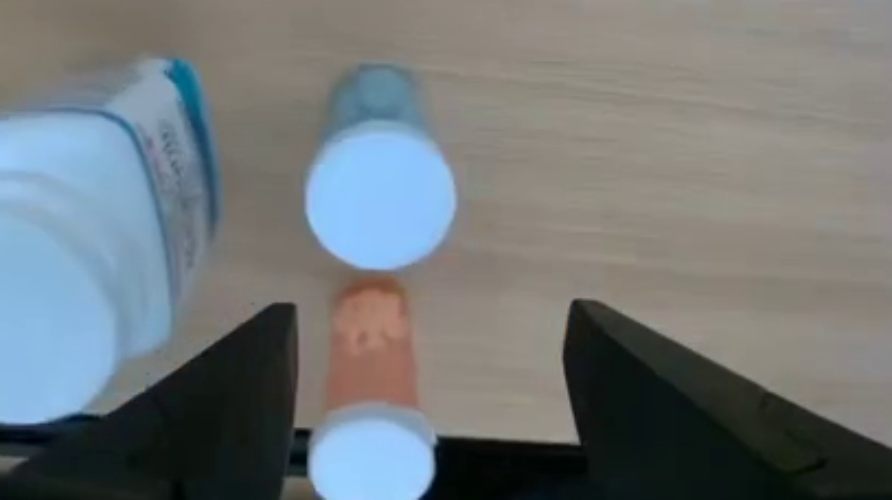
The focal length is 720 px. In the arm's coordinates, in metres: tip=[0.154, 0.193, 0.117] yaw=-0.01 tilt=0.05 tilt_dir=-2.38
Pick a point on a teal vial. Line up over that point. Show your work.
Teal vial: pixel (378, 198)
Where the gripper would land: (430, 265)
Offset right in the image ≈ -0.010 m
Offset up in the image ≈ 0.013 m
Image right, in the arm's axes = (cos(yaw), sin(yaw)) = (cos(-0.01), sin(-0.01)) = (1.000, -0.010)
Image up, in the arm's axes = (-sin(yaw), cos(yaw)) = (0.010, 1.000)
Move = offset right × image right + offset up × image up = -0.010 × (1.000, -0.010) + 0.013 × (0.010, 1.000) = (-0.010, 0.013) m
Goal = tip + move = (0.154, 0.193) + (-0.010, 0.013) = (0.144, 0.206) m
Distance to move = √((-0.010)² + 0.013²) = 0.016 m
Lined up before moving (within 0.02 m)? 0.016 < 0.02, so yes
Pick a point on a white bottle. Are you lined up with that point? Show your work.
White bottle: pixel (44, 273)
Where the gripper would land: (430, 265)
Offset right in the image ≈ -0.061 m
Offset up in the image ≈ 0.008 m
Image right, in the arm's axes = (cos(yaw), sin(yaw)) = (cos(-0.01), sin(-0.01)) = (1.000, -0.010)
Image up, in the arm's axes = (-sin(yaw), cos(yaw)) = (0.010, 1.000)
Move = offset right × image right + offset up × image up = -0.061 × (1.000, -0.010) + 0.008 × (0.010, 1.000) = (-0.061, 0.009) m
Goal = tip + move = (0.154, 0.193) + (-0.061, 0.009) = (0.093, 0.202) m
Distance to move = √((-0.061)² + 0.009²) = 0.062 m
Lined up (within 0.02 m)? 0.062 ≥ 0.02, so no
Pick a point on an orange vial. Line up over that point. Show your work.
Orange vial: pixel (369, 341)
Where the gripper would land: (430, 265)
Offset right in the image ≈ -0.013 m
Offset up in the image ≈ -0.043 m
Image right, in the arm's axes = (cos(yaw), sin(yaw)) = (cos(-0.01), sin(-0.01)) = (1.000, -0.010)
Image up, in the arm's axes = (-sin(yaw), cos(yaw)) = (0.010, 1.000)
Move = offset right × image right + offset up × image up = -0.013 × (1.000, -0.010) + (-0.043) × (0.010, 1.000) = (-0.013, -0.043) m
Goal = tip + move = (0.154, 0.193) + (-0.013, -0.043) = (0.141, 0.150) m
Distance to move = √((-0.013)² + (-0.043)²) = 0.045 m
Lined up before moving (within 0.02 m)? 0.045 ≥ 0.02, so no
